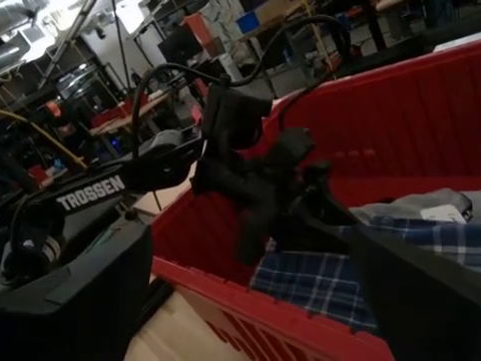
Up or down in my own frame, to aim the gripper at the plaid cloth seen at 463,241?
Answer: Shift down.
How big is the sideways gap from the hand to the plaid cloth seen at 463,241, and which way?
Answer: My estimate is 19.8 centimetres to the right.
